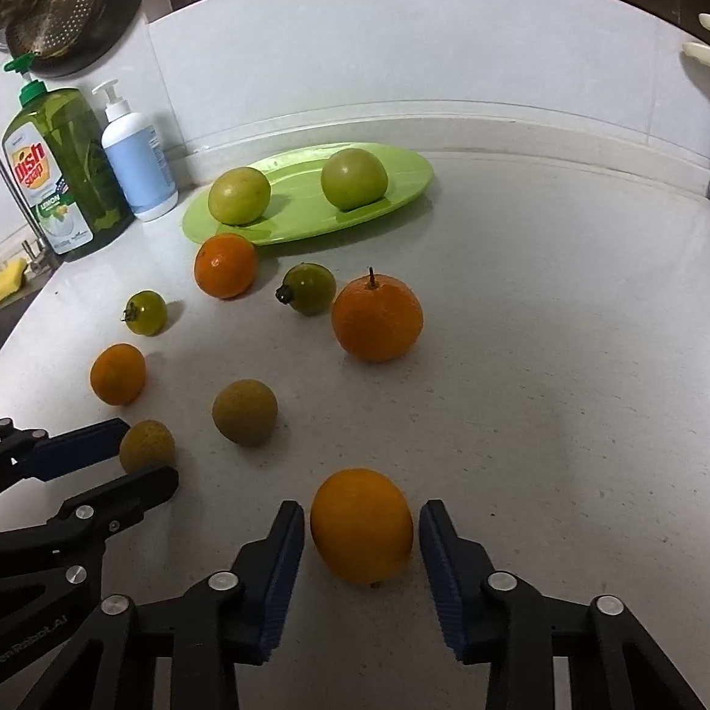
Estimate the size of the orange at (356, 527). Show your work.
Actual span ≈ 3.1 cm
Opposite edges: (312, 538), (411, 515)
Span in the image = sqrt((411 - 312)^2 + (538 - 515)^2) = 102 px
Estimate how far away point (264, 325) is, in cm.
20.3
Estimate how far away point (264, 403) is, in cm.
14.8
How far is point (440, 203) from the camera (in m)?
0.26
